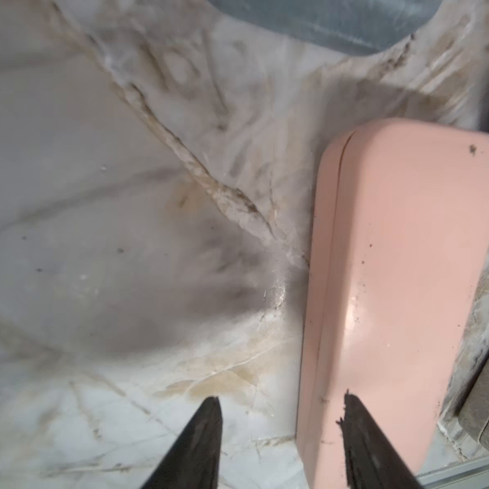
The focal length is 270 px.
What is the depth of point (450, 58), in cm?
11.5
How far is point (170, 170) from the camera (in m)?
0.093
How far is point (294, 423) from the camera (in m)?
0.148
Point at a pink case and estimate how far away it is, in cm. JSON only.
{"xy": [411, 179], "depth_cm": 9.0}
